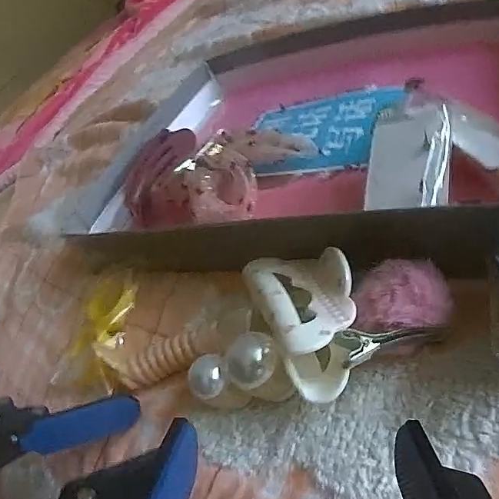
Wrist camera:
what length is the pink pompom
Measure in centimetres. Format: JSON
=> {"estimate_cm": 3.6}
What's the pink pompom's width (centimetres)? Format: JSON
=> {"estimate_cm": 2.5}
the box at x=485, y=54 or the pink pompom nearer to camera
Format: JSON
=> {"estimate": "pink pompom"}
